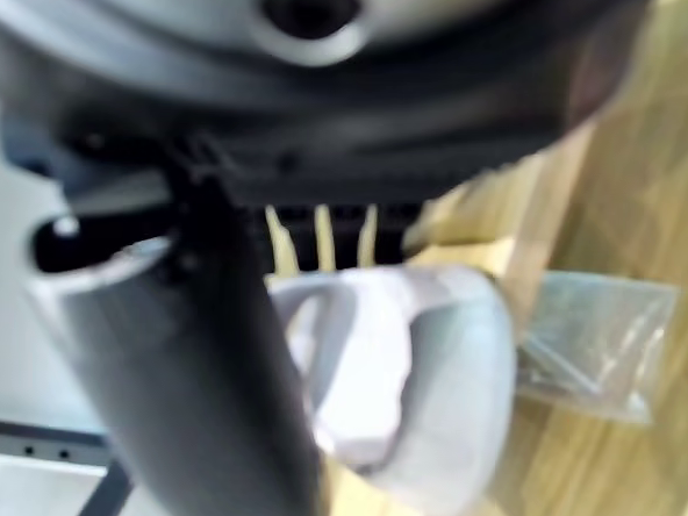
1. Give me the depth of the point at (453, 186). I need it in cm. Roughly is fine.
About 7 centimeters
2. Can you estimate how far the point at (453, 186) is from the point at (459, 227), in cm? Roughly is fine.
About 9 centimeters
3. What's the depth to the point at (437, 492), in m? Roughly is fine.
About 0.11 meters
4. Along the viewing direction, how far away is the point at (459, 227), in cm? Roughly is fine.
About 15 centimeters
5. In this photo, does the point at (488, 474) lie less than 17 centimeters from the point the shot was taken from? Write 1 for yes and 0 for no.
1
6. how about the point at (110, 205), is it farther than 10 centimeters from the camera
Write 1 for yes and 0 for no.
0
